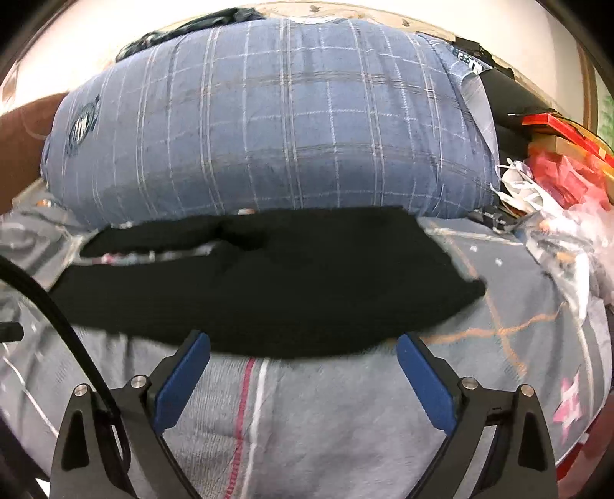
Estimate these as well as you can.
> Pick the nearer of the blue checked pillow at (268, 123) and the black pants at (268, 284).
The black pants
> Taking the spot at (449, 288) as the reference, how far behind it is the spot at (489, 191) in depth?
204 mm
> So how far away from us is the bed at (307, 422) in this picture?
134 mm
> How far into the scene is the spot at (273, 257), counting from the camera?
251 mm
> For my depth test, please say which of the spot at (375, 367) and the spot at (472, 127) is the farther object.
The spot at (472, 127)
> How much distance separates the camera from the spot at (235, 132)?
366 mm
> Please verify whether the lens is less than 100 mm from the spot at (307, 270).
No
